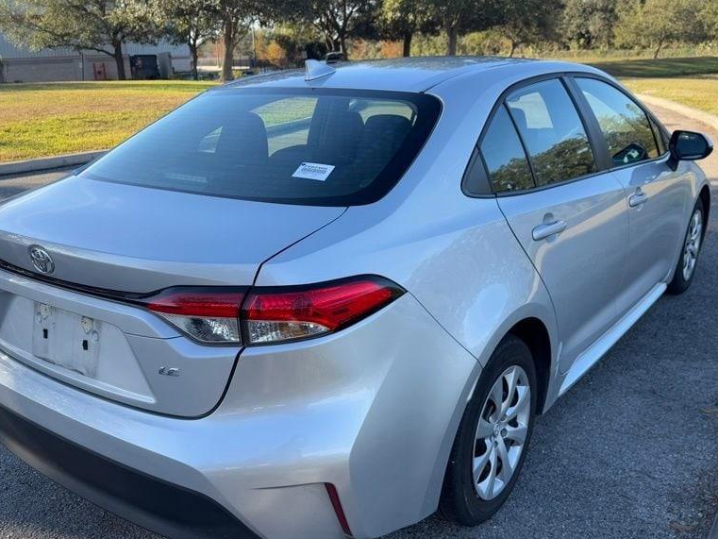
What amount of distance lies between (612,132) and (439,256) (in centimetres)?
197

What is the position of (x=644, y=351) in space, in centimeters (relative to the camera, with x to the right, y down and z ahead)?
(171, 49, 429)

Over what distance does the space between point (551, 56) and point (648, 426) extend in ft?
194

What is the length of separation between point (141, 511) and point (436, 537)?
112cm

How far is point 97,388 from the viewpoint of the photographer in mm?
2154

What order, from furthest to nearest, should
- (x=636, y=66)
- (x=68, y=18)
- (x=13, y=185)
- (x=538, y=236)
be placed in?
(x=68, y=18) > (x=636, y=66) > (x=13, y=185) > (x=538, y=236)

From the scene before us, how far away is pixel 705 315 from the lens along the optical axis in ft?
15.8

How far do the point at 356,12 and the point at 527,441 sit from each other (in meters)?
43.8

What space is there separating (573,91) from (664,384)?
165cm

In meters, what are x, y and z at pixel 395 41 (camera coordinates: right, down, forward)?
(2.43, -15.07, 48.07)

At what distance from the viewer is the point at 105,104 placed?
1846 centimetres

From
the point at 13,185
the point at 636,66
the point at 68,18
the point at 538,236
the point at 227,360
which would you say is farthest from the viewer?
the point at 68,18

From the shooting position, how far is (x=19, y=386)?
2352 millimetres

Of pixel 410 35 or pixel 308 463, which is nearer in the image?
pixel 308 463

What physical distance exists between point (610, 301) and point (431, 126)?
1562mm

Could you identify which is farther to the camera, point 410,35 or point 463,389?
point 410,35

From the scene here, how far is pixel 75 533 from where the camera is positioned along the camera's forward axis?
8.75 feet

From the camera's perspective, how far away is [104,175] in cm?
280

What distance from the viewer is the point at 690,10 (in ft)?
194

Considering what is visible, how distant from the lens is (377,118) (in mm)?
2706

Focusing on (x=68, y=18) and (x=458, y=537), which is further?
(x=68, y=18)

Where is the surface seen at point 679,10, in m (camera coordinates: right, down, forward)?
(25.87, -20.81, 59.00)

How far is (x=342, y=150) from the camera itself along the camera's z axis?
102 inches
